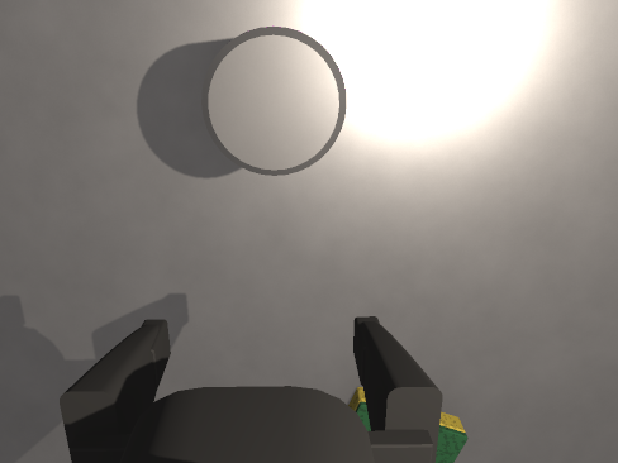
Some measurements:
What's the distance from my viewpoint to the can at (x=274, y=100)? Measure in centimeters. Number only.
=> 25.5
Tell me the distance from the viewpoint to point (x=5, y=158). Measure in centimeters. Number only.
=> 37.1
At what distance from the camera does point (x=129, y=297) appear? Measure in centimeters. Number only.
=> 41.2
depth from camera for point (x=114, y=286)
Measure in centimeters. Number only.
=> 40.8
